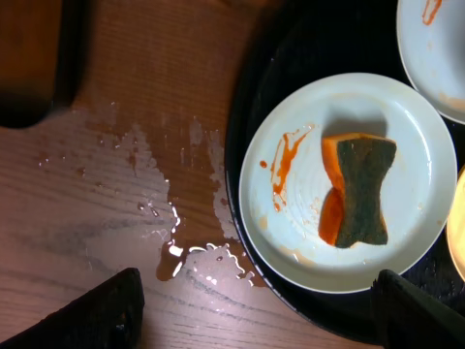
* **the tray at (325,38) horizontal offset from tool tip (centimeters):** right 5.4
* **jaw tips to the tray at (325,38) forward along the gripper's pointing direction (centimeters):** 20.3
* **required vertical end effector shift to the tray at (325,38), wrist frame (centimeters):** up 6.0
